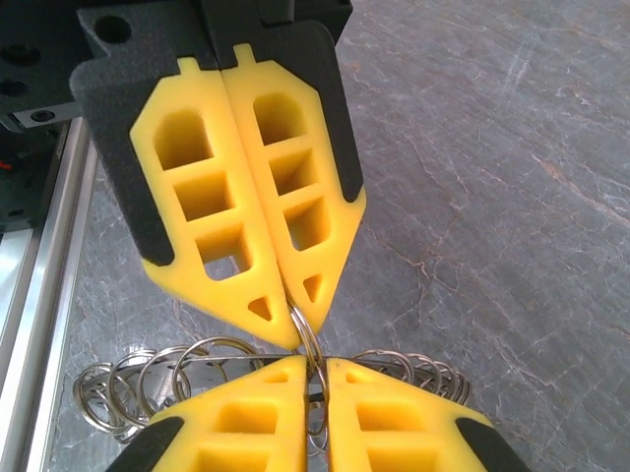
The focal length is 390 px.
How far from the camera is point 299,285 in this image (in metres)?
0.089

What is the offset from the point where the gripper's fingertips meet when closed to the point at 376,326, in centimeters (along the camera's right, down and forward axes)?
(3.7, 2.6, 15.6)

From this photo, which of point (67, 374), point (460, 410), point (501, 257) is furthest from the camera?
point (501, 257)

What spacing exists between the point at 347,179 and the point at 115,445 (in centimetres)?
21.0

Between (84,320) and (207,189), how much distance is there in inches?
8.97

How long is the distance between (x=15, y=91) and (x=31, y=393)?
8.46 inches

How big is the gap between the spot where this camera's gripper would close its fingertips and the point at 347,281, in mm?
178

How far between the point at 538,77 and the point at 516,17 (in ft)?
0.494

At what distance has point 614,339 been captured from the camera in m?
0.242

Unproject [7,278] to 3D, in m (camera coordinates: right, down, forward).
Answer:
(-0.225, 0.033, 0.275)

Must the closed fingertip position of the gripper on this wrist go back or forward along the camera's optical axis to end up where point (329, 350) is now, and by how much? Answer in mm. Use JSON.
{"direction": "forward", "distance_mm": 147}

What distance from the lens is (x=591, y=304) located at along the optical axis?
0.844 ft

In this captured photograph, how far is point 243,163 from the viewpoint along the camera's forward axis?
0.261ft

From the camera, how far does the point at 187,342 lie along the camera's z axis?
0.243 meters

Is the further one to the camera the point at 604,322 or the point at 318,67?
the point at 604,322

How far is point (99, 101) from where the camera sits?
0.069 metres

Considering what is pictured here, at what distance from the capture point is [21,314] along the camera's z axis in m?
0.259

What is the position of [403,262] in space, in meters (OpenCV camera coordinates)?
(0.061, 0.021, 0.279)

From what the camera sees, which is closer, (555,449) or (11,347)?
(555,449)

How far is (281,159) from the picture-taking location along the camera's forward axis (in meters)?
0.086

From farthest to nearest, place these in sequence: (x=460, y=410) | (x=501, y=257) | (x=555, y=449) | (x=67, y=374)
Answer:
(x=501, y=257) → (x=67, y=374) → (x=555, y=449) → (x=460, y=410)

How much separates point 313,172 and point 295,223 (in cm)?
1.7

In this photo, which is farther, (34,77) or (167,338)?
(167,338)

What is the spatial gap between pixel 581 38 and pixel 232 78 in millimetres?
570

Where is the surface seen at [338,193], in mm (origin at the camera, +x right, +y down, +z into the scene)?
(5, -9, 91)

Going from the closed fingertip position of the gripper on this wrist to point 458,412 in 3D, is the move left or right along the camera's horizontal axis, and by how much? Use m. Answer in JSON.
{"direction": "right", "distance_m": 0.023}

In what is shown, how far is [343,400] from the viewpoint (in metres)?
0.070
